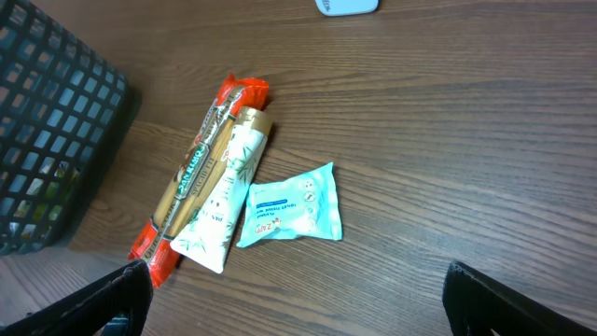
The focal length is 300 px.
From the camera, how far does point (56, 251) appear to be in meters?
0.55

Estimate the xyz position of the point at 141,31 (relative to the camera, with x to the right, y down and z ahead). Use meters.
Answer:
(-0.348, -0.305, 0.677)

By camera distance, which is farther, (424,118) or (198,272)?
(198,272)

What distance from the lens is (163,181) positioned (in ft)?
1.60

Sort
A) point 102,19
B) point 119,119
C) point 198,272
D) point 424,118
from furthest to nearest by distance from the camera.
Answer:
point 102,19
point 119,119
point 198,272
point 424,118

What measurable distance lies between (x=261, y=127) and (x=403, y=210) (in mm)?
200

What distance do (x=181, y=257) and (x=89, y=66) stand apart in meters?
0.34

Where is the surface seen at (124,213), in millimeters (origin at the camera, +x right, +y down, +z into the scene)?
(-286, 78, 503)

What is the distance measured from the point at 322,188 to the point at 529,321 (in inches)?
11.13

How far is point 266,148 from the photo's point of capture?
418 mm

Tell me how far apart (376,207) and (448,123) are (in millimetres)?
119

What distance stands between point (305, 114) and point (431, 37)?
0.589ft

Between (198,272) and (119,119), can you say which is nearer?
(198,272)

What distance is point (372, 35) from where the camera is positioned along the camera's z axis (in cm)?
40.2

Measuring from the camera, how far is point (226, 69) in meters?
0.51

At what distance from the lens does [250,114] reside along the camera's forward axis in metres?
0.39

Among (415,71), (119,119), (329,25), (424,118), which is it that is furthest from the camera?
(119,119)

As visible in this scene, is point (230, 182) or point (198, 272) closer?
point (230, 182)

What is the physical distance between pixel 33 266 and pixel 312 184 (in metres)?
0.59

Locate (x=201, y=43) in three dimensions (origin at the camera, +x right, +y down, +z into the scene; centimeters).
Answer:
(-17.5, -23.0, 56.1)

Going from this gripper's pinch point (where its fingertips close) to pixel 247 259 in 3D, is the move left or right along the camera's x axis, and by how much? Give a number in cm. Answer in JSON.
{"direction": "left", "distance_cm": 5.9}

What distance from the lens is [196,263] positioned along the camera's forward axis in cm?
40.8

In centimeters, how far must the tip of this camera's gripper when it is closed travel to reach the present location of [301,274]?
26.0

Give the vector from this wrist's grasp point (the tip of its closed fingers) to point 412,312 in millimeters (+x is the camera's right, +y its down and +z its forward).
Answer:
(110, 102, 188)

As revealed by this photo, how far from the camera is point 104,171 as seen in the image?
1.837 ft

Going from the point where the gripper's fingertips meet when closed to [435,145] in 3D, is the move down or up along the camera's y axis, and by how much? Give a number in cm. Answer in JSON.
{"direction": "up", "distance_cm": 5.8}

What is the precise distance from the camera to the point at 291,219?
0.34 meters
